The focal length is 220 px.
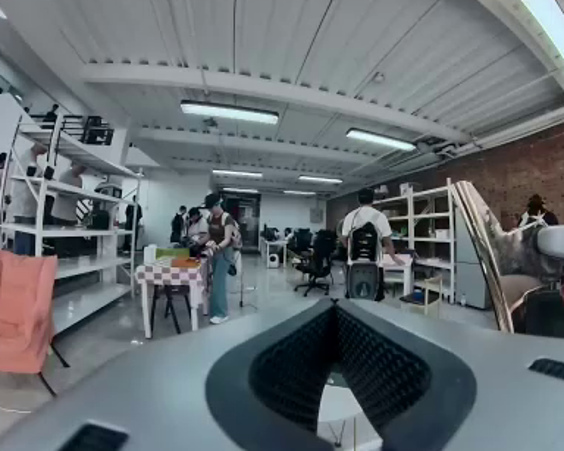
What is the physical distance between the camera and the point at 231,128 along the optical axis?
3.775 m

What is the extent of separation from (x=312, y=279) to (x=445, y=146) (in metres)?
3.526

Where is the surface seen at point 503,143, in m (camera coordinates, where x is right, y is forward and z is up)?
(3.205, 2.080, 1.132)

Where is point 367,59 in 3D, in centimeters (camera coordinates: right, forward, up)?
(78.9, 170.8, 165.5)

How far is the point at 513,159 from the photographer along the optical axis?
6.716ft

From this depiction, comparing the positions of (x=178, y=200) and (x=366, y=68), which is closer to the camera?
(x=366, y=68)

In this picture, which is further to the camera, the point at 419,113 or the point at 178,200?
the point at 178,200

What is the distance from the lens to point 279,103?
2804mm

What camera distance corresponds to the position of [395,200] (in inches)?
168.71

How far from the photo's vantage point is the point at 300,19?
1377 millimetres

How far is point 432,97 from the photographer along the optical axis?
2092 millimetres

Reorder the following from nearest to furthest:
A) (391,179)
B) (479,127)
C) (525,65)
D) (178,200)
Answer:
(525,65)
(479,127)
(391,179)
(178,200)

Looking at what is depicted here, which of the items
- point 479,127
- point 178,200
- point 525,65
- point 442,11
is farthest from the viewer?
point 178,200

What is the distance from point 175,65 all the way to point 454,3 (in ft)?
9.160

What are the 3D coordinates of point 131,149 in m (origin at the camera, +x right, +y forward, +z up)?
(-3.944, 5.207, 1.785)

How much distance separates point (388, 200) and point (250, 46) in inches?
151.40

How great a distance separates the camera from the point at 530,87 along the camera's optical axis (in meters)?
1.267

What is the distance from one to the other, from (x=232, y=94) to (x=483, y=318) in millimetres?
4417

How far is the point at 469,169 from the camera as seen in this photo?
288.4cm

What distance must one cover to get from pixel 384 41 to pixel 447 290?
141.30 inches

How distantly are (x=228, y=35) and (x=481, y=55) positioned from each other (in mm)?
2497

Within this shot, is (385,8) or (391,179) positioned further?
(391,179)

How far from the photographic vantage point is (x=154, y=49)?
1808 mm
